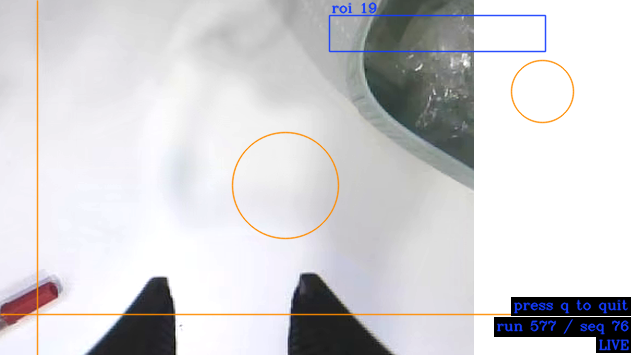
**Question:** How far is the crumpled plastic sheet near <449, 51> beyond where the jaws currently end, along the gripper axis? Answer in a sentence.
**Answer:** The forward distance from the fingertips along the gripper's axis to the crumpled plastic sheet near <449, 51> is 19.6 cm.

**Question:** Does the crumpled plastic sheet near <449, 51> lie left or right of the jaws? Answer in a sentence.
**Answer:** Aligning the TCP with the crumpled plastic sheet near <449, 51> requires a shift to the right.

